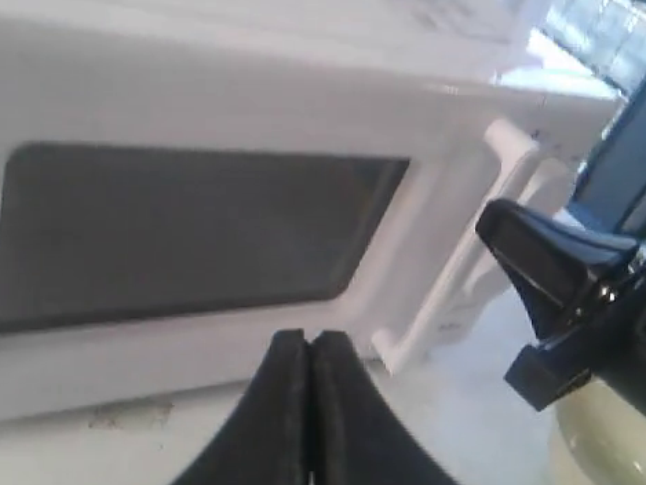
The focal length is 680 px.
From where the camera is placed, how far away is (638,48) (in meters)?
2.779

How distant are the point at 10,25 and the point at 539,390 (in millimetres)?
248

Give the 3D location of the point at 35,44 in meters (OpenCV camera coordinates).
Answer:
(-0.105, -0.072, 0.243)

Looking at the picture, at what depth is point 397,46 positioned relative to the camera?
1.228 feet

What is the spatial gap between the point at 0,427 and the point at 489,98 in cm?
33.7

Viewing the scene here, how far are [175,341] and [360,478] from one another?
0.344 meters

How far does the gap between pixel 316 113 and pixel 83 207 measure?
0.381 ft

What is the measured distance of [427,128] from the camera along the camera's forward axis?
365mm

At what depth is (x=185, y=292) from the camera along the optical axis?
0.384 m

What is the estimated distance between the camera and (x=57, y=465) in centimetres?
39.4

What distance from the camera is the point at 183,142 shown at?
29.6 centimetres

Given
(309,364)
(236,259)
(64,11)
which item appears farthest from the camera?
(236,259)

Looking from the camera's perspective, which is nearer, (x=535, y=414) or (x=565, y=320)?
(x=565, y=320)

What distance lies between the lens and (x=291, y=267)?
408 millimetres

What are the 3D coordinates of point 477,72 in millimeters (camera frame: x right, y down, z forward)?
(89, -98, 388)

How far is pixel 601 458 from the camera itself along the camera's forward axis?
0.531m

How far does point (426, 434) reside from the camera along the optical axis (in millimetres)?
513

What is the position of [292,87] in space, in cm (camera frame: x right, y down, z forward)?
(-1.4, -7.0, 30.2)

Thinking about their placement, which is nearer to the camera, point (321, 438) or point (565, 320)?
point (321, 438)

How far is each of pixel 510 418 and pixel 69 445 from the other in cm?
33.7

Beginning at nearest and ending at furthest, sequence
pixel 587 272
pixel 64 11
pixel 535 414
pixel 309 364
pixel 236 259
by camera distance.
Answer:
pixel 309 364
pixel 64 11
pixel 587 272
pixel 236 259
pixel 535 414

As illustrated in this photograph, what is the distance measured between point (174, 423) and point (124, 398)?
4.5 cm
